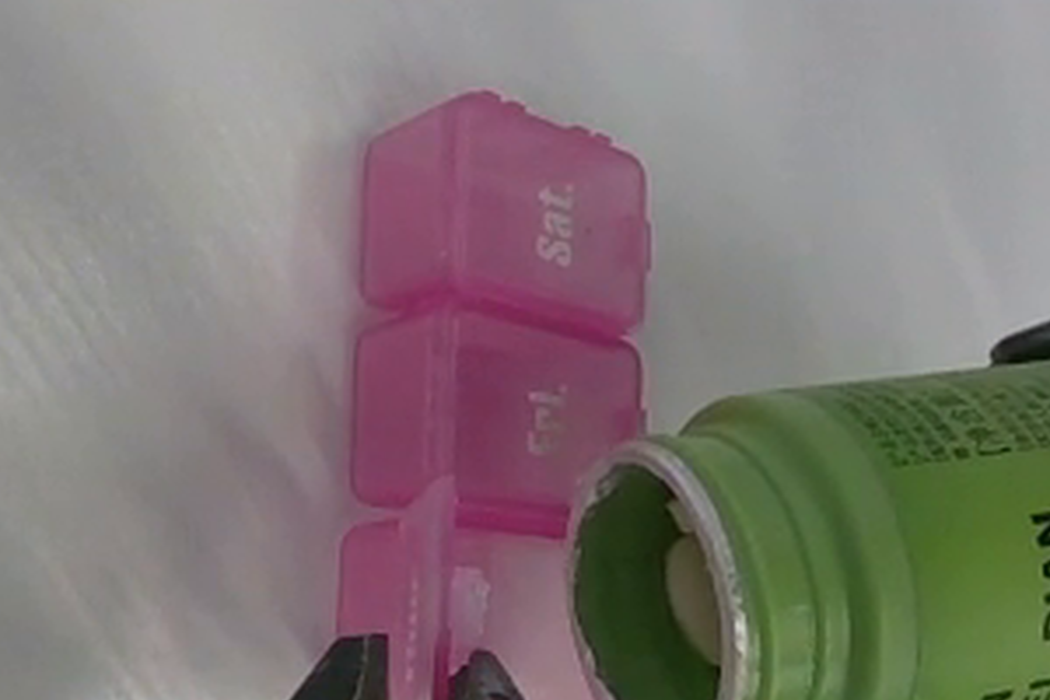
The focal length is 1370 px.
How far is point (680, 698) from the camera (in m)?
0.168
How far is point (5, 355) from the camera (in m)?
0.167
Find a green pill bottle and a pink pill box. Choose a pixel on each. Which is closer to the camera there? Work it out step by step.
Green pill bottle: pixel (841, 579), depth ≈ 15.1 cm
Pink pill box: pixel (505, 218), depth ≈ 18.6 cm
Compare the depths: 15.1 < 18.6
Closer to the camera: green pill bottle
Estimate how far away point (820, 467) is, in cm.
15.5
